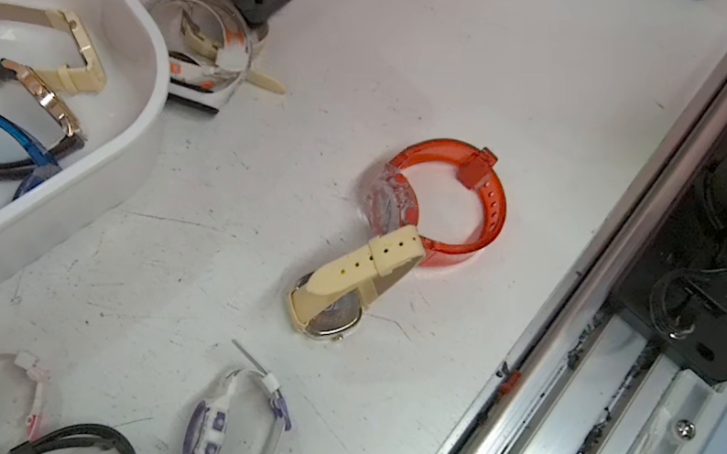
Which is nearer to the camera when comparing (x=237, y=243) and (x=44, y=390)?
(x=44, y=390)

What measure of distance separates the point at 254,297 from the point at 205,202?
57mm

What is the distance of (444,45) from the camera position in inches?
15.87

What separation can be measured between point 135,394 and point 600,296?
25.2 cm

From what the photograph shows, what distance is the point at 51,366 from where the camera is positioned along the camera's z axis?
27.5 centimetres

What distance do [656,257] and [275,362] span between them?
0.217 metres

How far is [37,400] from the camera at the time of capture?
0.835ft

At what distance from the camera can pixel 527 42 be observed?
1.369 ft

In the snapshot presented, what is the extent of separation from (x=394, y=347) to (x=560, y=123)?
0.570 ft

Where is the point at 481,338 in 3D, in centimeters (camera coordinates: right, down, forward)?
(6.0, 5.6, 32.9)

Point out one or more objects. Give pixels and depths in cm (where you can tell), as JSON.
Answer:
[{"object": "white-and-purple watch", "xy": [229, 438]}, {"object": "orange translucent watch", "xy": [450, 199], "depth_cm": 35.9}]

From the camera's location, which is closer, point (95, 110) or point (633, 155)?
point (95, 110)

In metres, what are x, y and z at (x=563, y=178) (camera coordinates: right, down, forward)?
(0.114, -0.024, 0.381)

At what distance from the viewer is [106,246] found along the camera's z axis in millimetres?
305

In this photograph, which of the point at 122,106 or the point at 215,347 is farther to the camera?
the point at 122,106

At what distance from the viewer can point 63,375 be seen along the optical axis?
0.901 feet

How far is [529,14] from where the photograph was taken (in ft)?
1.404

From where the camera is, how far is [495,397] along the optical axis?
1.046ft
